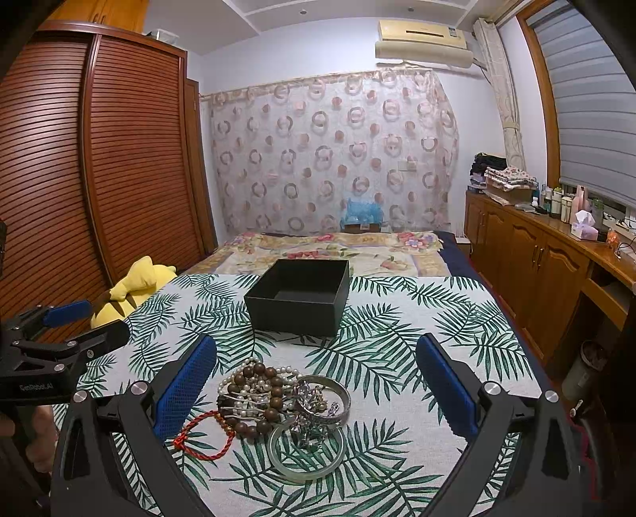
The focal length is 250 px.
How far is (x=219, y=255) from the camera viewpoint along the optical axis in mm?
1340

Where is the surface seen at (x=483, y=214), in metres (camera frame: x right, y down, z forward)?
(1.322, -0.430, 1.578)

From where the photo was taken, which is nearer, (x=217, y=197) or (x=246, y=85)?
(x=246, y=85)

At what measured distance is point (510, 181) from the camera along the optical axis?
1154mm

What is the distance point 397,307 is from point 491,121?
230.9cm

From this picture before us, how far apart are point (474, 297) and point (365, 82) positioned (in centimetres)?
211.0

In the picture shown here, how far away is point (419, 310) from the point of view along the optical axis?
0.347m

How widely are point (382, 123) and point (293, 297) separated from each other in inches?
77.83

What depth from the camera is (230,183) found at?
221.9cm

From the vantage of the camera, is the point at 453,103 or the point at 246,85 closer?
the point at 453,103

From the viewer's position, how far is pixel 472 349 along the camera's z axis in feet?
0.840

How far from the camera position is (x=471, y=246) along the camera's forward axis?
1.882 m

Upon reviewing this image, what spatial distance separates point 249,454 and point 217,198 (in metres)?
2.502

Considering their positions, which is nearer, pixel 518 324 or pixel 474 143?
pixel 518 324

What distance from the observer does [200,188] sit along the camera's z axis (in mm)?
2103

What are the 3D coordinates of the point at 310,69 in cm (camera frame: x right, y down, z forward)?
(-6.0, -178.9, 167.1)

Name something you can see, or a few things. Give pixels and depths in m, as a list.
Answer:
- open black box [297,302]: 0.305 m
- leaf-patterned desk [397,358]: 0.270 m

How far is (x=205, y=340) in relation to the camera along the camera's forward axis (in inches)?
3.96
